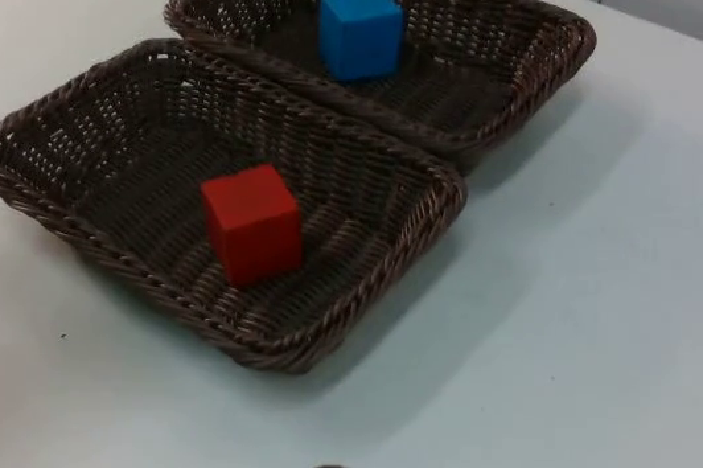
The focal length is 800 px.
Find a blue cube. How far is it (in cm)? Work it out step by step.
Position in the image: (360, 31)
Opposite edges: (319, 33), (403, 33)
Apparent size = 403 − 319 = 84 px
Actual size ≈ 6.8 cm
Depth = focal length × actual size ÷ apparent size = 800 × 6.8 ÷ 84 = 64.8 cm
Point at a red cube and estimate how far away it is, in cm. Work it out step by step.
Position in the image: (250, 222)
Opposite edges: (239, 172), (270, 276)
Apparent size = √((270 − 239)² + (276 − 172)²) = 109 px
Actual size ≈ 6.8 cm
Depth = focal length × actual size ÷ apparent size = 800 × 6.8 ÷ 109 = 49.9 cm
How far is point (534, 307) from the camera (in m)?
0.50
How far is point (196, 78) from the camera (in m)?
0.60
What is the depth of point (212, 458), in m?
0.44
